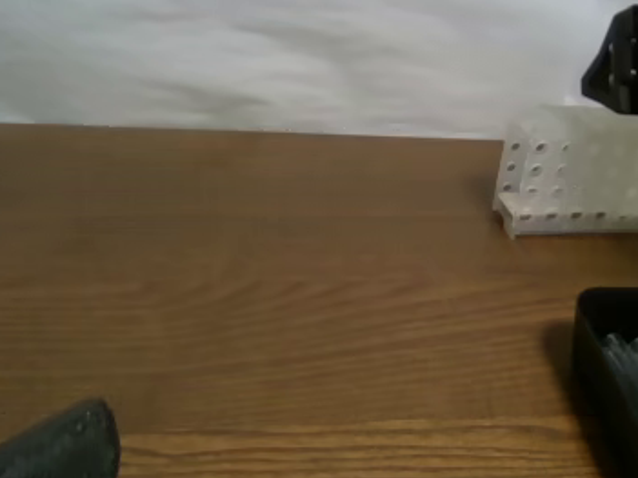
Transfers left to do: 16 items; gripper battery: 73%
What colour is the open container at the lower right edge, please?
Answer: Black
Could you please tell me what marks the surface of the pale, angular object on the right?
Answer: Rows of small round holes
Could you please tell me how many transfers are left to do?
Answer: There are 16 items left to transfer.
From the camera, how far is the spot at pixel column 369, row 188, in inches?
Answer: Approximately 20.8 inches
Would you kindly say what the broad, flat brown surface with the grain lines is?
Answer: It is a wooden tabletop.
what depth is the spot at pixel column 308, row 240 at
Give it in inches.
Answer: Approximately 18.1 inches
